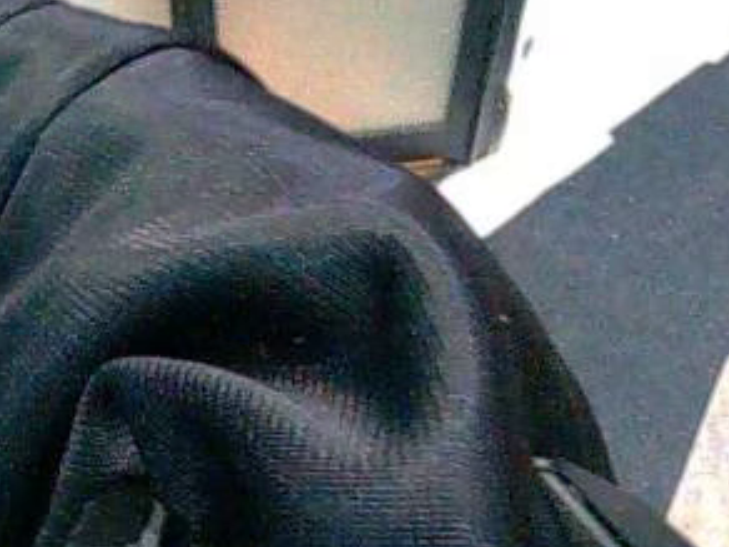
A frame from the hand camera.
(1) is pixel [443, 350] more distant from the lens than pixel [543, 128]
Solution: no
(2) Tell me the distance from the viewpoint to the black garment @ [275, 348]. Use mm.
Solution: 98 mm
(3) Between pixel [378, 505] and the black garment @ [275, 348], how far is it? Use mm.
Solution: 23 mm
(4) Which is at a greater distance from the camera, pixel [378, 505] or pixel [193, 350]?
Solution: pixel [193, 350]
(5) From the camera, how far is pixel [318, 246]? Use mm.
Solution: 98 mm
